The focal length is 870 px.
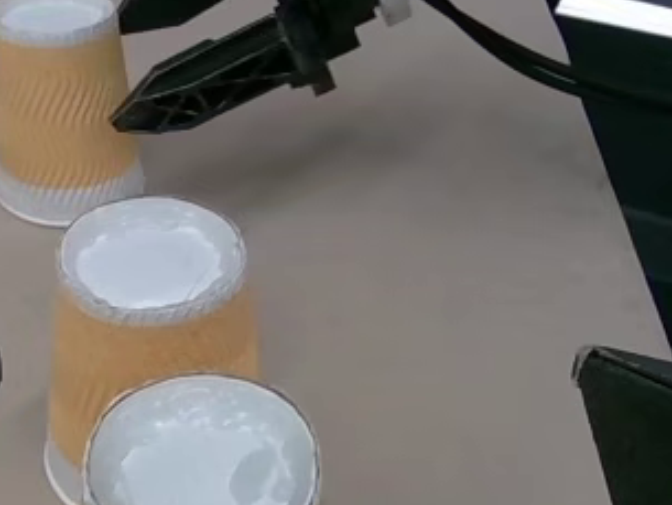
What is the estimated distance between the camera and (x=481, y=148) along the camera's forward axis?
44.6 cm

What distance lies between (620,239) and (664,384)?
1.055 feet

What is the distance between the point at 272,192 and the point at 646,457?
1.040 ft

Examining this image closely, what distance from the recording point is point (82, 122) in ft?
1.142

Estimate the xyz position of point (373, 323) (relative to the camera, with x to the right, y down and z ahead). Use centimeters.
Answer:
(1.4, 2.7, 33.8)

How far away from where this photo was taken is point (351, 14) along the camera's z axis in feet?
1.072

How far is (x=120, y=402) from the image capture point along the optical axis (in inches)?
7.35

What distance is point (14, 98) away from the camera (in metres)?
0.343

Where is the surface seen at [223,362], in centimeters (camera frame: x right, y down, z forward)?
(-3.2, 3.1, 24.1)

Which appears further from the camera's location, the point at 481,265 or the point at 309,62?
the point at 481,265

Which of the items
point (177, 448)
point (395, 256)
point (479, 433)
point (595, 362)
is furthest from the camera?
point (395, 256)

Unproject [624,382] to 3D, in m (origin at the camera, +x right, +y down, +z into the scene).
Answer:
(0.030, 0.014, 0.096)

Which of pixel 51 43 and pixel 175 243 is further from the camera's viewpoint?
pixel 51 43

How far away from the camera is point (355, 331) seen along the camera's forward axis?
0.334 meters

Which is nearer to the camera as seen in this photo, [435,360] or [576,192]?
[435,360]

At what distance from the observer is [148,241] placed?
9.39 inches

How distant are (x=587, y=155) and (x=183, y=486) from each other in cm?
32.9

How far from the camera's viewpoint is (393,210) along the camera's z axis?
0.398m

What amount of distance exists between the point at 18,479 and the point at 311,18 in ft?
0.622

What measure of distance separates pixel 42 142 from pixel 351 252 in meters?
0.135

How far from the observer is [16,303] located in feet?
1.068

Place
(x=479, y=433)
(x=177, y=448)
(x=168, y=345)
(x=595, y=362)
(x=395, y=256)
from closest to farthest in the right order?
(x=595, y=362) → (x=177, y=448) → (x=168, y=345) → (x=479, y=433) → (x=395, y=256)

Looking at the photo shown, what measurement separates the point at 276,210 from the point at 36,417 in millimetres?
149
